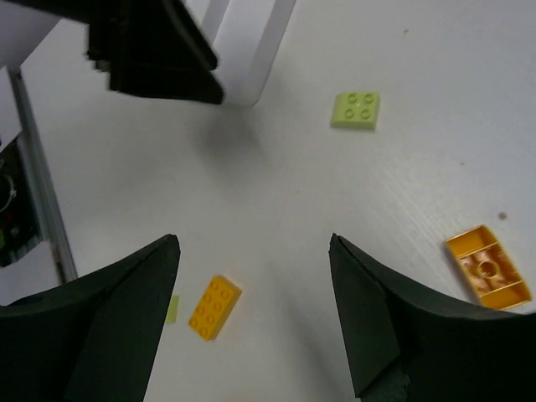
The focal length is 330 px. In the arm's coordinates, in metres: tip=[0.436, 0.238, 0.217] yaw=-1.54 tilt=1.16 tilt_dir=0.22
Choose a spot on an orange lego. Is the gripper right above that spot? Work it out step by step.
Orange lego: pixel (213, 310)
Going straight down, the gripper lands at: (338, 266)
Gap right in the picture ≈ -0.135 m
Gap up in the picture ≈ -0.047 m
Picture right, in the arm's axes = (cos(yaw), sin(yaw)) = (cos(-1.54), sin(-1.54)) = (0.031, -1.000)
Picture up, in the arm's axes = (-sin(yaw), cos(yaw)) = (1.000, 0.031)
Move = gap right × picture right + gap up × picture up = -0.135 × (0.031, -1.000) + (-0.047) × (1.000, 0.031) = (-0.051, 0.134) m
New position = tip + move = (0.436, 0.238) + (-0.051, 0.134) = (0.385, 0.372) m
Length of the move = √((-0.051)² + 0.134²) = 0.143 m
Lined up (within 0.02 m)? 0.143 ≥ 0.02, so no
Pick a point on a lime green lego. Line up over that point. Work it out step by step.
Lime green lego: pixel (356, 109)
Going straight down, the gripper lands at: (338, 266)
Gap right in the picture ≈ 0.029 m
Gap up in the picture ≈ 0.152 m
Picture right, in the arm's axes = (cos(yaw), sin(yaw)) = (cos(-1.54), sin(-1.54)) = (0.031, -1.000)
Picture up, in the arm's axes = (-sin(yaw), cos(yaw)) = (1.000, 0.031)
Move = gap right × picture right + gap up × picture up = 0.029 × (0.031, -1.000) + 0.152 × (1.000, 0.031) = (0.153, -0.024) m
New position = tip + move = (0.436, 0.238) + (0.153, -0.024) = (0.589, 0.214) m
Length of the move = √(0.153² + (-0.024)²) = 0.155 m
Lined up already (within 0.02 m)? 0.155 ≥ 0.02, so no
